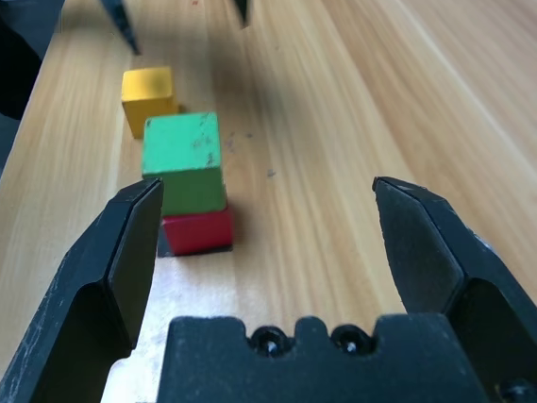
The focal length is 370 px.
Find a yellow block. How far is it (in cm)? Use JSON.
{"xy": [147, 89], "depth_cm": 29.3}
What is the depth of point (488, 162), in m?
0.279
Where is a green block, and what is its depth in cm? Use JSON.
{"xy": [181, 145], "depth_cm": 20.0}
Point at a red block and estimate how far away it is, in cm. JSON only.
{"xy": [192, 233], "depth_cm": 22.6}
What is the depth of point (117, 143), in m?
0.302
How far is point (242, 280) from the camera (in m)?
0.227
